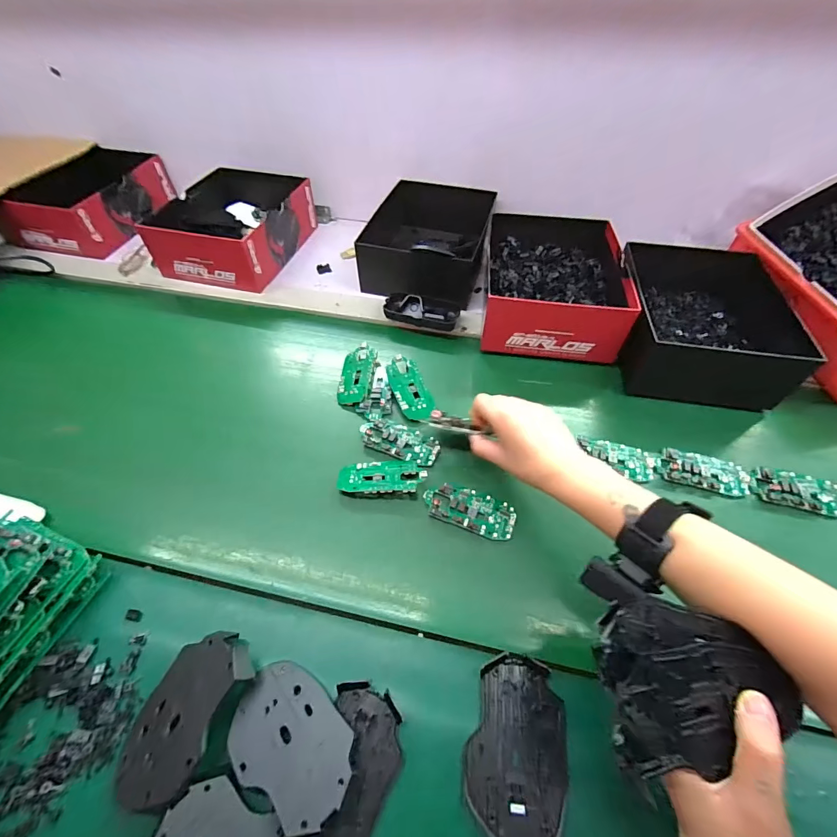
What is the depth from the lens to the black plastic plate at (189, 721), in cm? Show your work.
Edges: (223, 631), (147, 813)
Physical size across the view ≈ 15.6 cm
Size in pixels = √((223 − 147)² + (813 − 631)²) = 197 px
Focal length ≈ 390 px
Depth = focal length × physical size ÷ size in pixels = 390 × 15.6 ÷ 197 = 30.9 cm
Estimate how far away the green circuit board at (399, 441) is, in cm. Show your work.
Edges: (359, 427), (438, 456)
Physical size across the view ≈ 10.1 cm
Size in pixels = √((438 − 359)² + (456 − 427)²) = 84 px
Depth = focal length × physical size ÷ size in pixels = 390 × 10.1 ÷ 84 = 46.9 cm
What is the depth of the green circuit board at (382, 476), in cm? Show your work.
Edges: (337, 479), (427, 476)
Physical size across the view ≈ 10.1 cm
Size in pixels = √((427 − 337)² + (479 − 476)²) = 90 px
Depth = focal length × physical size ÷ size in pixels = 390 × 10.1 ÷ 90 = 43.8 cm
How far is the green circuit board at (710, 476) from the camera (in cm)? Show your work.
Edges: (658, 461), (749, 485)
Physical size across the view ≈ 10.8 cm
Size in pixels = √((749 − 658)² + (485 − 461)²) = 94 px
Depth = focal length × physical size ÷ size in pixels = 390 × 10.8 ÷ 94 = 44.8 cm
